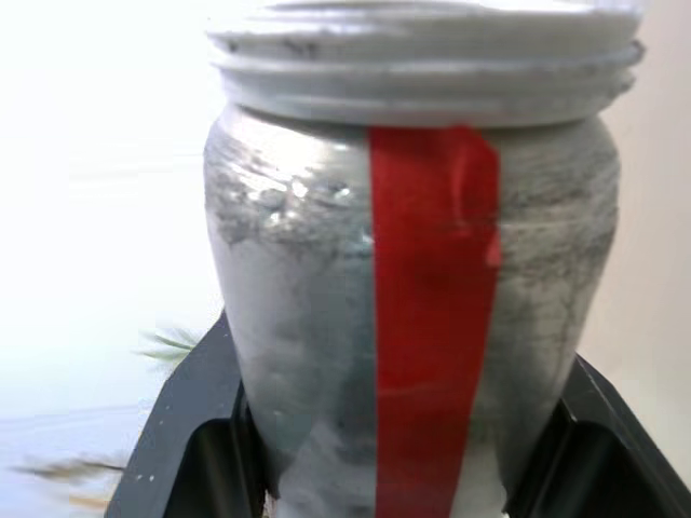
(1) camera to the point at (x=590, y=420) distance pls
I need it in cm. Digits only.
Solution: 6.0
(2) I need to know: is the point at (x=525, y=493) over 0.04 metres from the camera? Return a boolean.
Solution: True
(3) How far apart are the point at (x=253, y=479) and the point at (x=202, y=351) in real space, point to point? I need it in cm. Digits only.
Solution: 2.2
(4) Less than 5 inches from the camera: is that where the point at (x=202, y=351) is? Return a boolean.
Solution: True
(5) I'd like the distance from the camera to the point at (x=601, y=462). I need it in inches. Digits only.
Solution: 2.4
